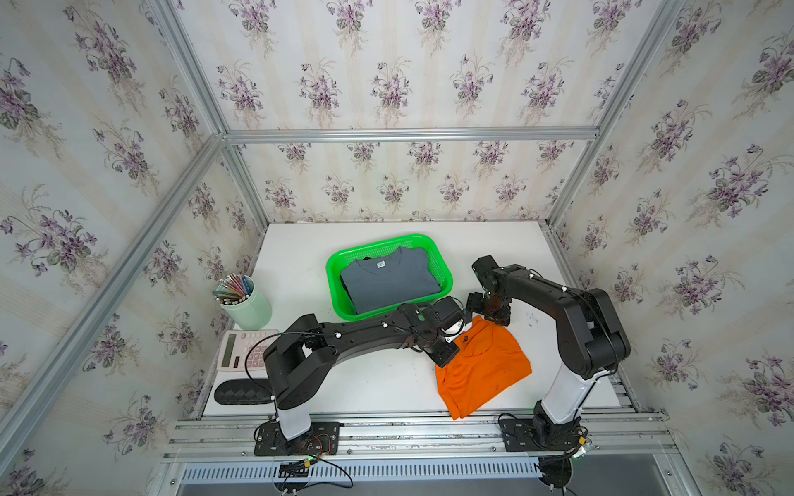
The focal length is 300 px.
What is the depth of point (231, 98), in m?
0.895
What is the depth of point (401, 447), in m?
0.739
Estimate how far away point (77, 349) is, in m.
0.505
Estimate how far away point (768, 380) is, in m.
0.566
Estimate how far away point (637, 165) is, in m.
0.859
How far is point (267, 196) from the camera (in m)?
1.186
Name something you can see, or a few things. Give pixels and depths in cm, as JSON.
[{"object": "small circuit board", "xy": [294, 469], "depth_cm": 73.0}, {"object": "pale green pencil cup", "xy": [238, 295], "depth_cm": 89.2}, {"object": "coloured pencils bundle", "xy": [236, 289], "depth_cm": 88.3}]
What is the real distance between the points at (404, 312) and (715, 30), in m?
0.901
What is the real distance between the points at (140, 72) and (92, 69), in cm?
11.0
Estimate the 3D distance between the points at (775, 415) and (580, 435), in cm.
34.3
